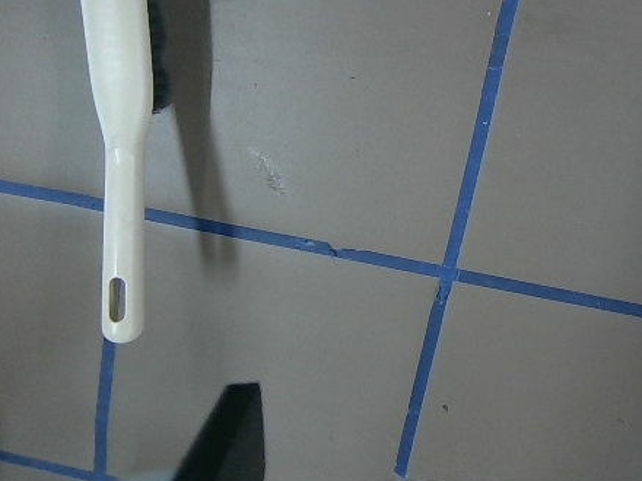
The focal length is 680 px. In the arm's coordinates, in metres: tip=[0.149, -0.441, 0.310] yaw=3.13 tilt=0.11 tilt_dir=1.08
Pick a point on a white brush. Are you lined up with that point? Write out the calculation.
White brush: at (115, 48)
Going straight down, the gripper lands at: (454, 137)
Gap right in the image ≈ -0.202 m
Gap up in the image ≈ 0.070 m
Image right, in the arm's axes = (cos(yaw), sin(yaw)) = (cos(3.13), sin(3.13)) = (-1.000, 0.012)
Image up, in the arm's axes = (-sin(yaw), cos(yaw)) = (-0.012, -1.000)
Move = gap right × image right + gap up × image up = -0.202 × (-1.000, 0.012) + 0.070 × (-0.012, -1.000) = (0.201, -0.072) m
Goal = tip + move = (0.149, -0.441) + (0.201, -0.072) = (0.350, -0.513) m
Length of the move = √(0.201² + (-0.072)²) = 0.214 m
Lined up (within 0.02 m)? 0.214 ≥ 0.02, so no
